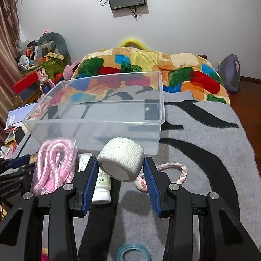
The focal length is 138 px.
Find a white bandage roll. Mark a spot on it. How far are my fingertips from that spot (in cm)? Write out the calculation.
Where the fingertips would meet: pixel (120, 165), depth ≈ 12.9 cm
White bandage roll: pixel (121, 162), depth ≈ 10.2 cm
Ahead = object depth − fingertip depth = 10.2 − 12.9 = -2.7 cm
Right of the fingertips ≈ 0.1 cm
Down from the fingertips ≈ -1.0 cm
Straight-line distance = √(ahead² + right² + down²) = √((-2.7)² + 0.1² + (-1.0)²) = 2.9 cm
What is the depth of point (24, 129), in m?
0.71
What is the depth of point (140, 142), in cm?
19.6
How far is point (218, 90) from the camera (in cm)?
48.5
